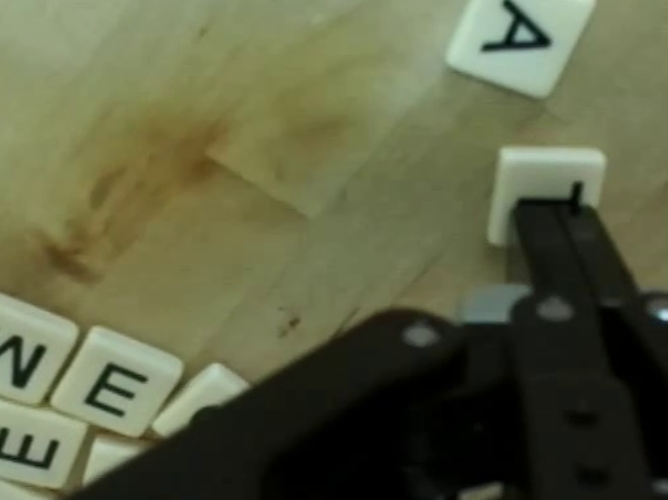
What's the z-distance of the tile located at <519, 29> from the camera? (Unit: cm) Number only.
15.1

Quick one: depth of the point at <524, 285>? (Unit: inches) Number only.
6.2

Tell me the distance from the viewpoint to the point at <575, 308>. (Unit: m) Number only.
0.127

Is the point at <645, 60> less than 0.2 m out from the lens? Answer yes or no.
Yes.

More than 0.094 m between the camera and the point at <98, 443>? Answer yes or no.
Yes.

